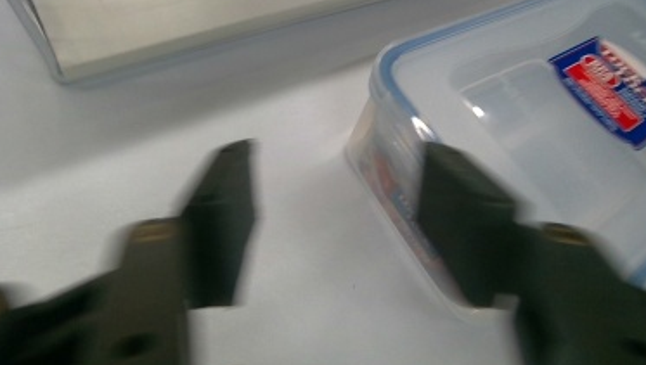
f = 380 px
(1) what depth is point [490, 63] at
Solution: Point [490, 63] appears at a camera distance of 16 cm.
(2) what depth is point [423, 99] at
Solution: Point [423, 99] appears at a camera distance of 15 cm.
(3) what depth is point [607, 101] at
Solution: Point [607, 101] appears at a camera distance of 17 cm.
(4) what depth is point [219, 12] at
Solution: Point [219, 12] appears at a camera distance of 21 cm.
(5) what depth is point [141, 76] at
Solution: Point [141, 76] appears at a camera distance of 20 cm.
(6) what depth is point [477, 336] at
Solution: Point [477, 336] appears at a camera distance of 18 cm.
